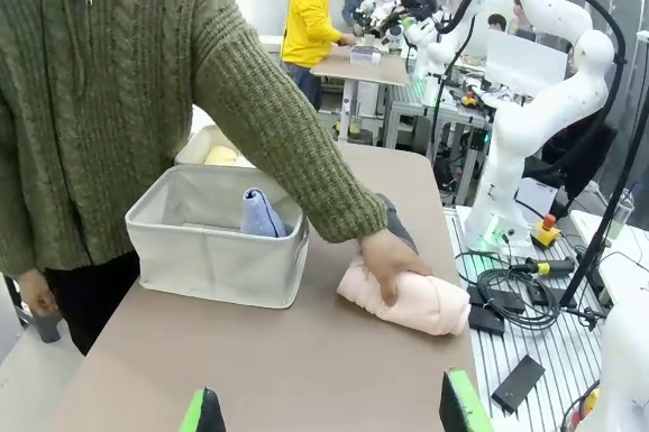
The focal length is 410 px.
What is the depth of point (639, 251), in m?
0.978
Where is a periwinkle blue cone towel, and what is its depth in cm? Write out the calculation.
Pixel: (261, 219)
Edges: (263, 235), (266, 197)
Size in pixels = sqrt((266 - 263)^2 + (235 - 197)^2) = 38 px
Physical size ≈ 5.8 cm
Depth = focal length * physical size / size in pixels = 410 * 5.8 / 38 = 62.6 cm
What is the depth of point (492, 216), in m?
1.037
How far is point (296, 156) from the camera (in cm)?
58.9
